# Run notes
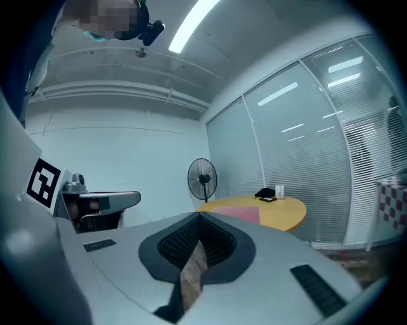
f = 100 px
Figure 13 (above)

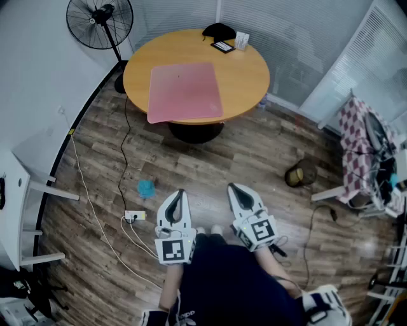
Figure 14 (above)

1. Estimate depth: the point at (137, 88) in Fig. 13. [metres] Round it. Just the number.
1.15
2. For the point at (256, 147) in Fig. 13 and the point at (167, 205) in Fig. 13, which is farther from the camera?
point at (167, 205) in Fig. 13
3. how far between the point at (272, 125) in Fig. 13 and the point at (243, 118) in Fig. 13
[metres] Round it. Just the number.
0.44
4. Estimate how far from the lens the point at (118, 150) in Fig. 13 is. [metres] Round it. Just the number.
1.21
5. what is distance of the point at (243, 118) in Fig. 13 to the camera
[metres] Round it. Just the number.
1.25
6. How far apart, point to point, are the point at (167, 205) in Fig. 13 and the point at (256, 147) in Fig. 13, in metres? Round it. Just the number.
1.63
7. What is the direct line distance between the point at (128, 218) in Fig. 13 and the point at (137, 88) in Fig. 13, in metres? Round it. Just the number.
2.11
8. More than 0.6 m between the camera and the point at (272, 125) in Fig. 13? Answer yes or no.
Yes
